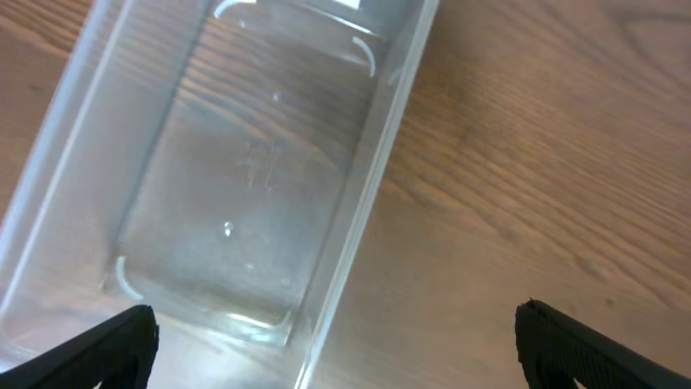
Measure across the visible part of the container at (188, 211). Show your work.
Actual size ~ 27.3 cm
Opposite edges: (44, 126), (361, 233)
Apparent size = sqrt((361 - 44)**2 + (233 - 126)**2) = 335 px
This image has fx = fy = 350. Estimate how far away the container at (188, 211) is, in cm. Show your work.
Distance = focal length * actual size / apparent size = 350 * 27.3 / 335 = 28.5 cm
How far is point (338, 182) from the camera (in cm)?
30.6
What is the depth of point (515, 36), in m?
0.330
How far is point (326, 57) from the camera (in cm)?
30.8
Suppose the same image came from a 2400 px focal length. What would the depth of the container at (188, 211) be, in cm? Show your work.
Distance = focal length * actual size / apparent size = 2400 * 27.3 / 335 = 195.6 cm
